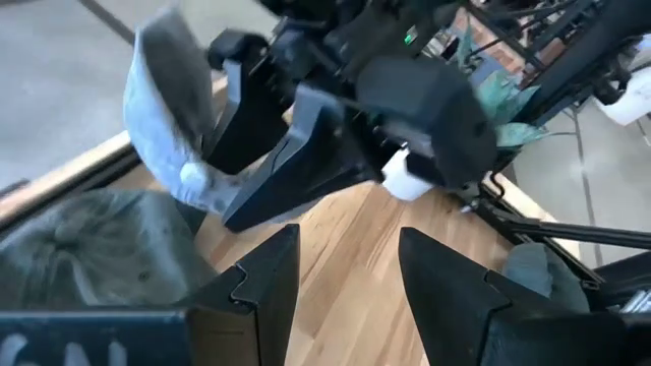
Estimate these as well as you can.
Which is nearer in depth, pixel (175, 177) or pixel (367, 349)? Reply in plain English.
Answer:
The closer one is pixel (175, 177).
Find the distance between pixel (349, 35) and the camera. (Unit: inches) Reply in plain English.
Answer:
I'd estimate 6.2 inches.
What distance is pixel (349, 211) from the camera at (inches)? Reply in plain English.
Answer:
The camera is 19.7 inches from pixel (349, 211).
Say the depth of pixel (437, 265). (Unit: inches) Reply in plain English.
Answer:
Estimated at 3.1 inches.
